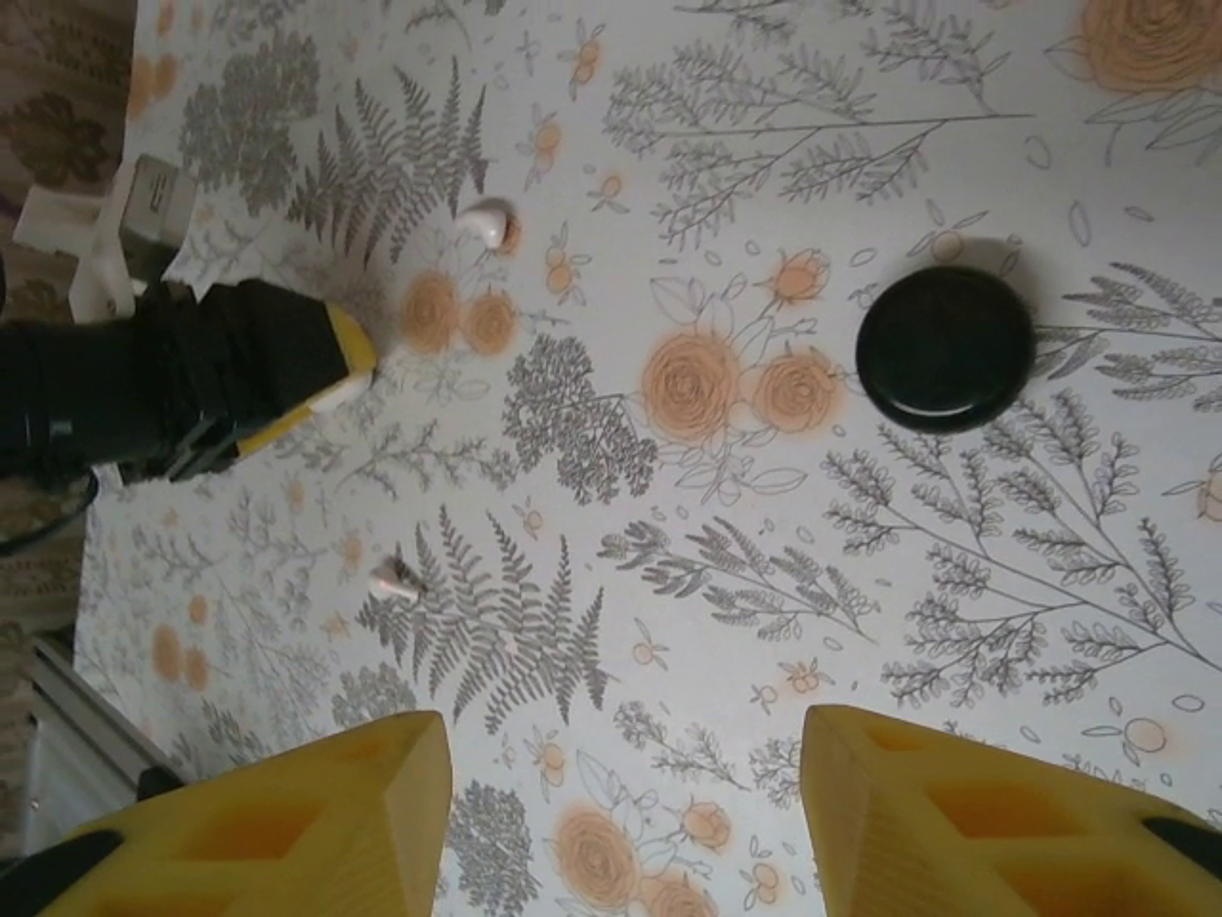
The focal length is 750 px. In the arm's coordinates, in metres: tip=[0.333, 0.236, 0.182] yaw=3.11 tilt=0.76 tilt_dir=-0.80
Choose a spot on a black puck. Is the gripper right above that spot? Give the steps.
Black puck: at (948, 333)
Spot straight below the gripper: (922, 595)
Error right in the picture: about 0.016 m
Error up in the picture: about 0.077 m
Picture right, in the arm's axes = (cos(yaw), sin(yaw)) = (cos(3.11), sin(3.11)) = (-1.000, 0.032)
Picture up, in the arm's axes = (-sin(yaw), cos(yaw)) = (-0.032, -1.000)
Move = error right * picture right + error up * picture up = 0.016 * (-1.000, 0.032) + 0.077 * (-0.032, -1.000) = (-0.018, -0.076) m
Goal = tip + move = (0.333, 0.236) + (-0.018, -0.076) = (0.315, 0.160) m
Distance to move = sqrt((-0.018)^2 + (-0.076)^2) = 0.078 m
Lined up (within 0.02 m)? 0.078 >= 0.02, so no
